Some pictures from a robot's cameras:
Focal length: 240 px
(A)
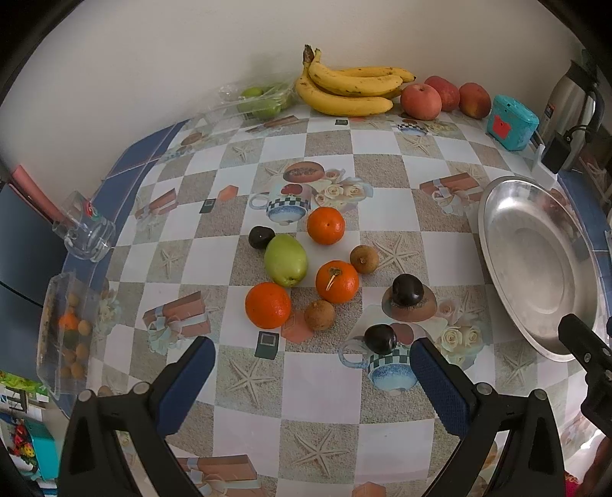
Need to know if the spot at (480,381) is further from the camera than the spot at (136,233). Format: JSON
{"result": false}
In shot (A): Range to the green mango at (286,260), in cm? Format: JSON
{"result_cm": 20.2}
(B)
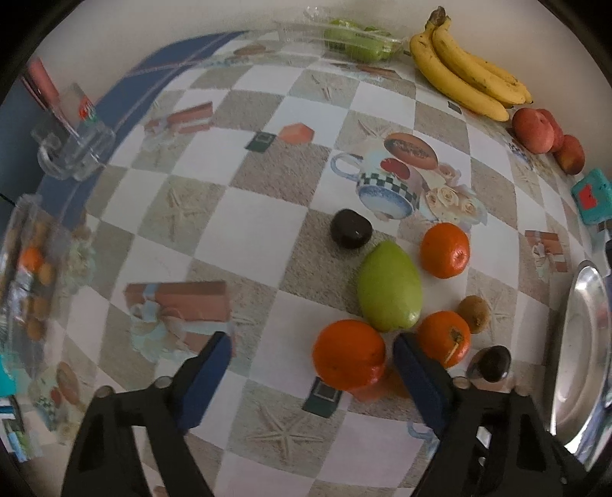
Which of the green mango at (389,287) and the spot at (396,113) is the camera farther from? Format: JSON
{"result": "spot at (396,113)"}
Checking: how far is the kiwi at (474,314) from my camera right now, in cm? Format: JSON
{"result_cm": 12.8}
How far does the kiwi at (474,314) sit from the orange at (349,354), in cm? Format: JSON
{"result_cm": 9.4}
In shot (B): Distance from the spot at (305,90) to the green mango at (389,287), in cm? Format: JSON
{"result_cm": 22.2}
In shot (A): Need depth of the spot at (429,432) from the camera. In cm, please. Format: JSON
{"result_cm": 14.8}
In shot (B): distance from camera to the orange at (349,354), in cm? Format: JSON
{"result_cm": 11.1}
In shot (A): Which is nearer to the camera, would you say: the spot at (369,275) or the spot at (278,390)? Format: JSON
{"result": "spot at (278,390)"}
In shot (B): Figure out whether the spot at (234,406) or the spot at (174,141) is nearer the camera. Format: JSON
{"result": "spot at (234,406)"}
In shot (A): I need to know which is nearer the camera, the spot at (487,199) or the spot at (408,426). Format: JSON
{"result": "spot at (408,426)"}
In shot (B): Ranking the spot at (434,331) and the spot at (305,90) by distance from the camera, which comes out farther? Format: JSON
{"result": "spot at (305,90)"}
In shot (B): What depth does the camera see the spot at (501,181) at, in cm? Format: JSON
{"result_cm": 17.9}
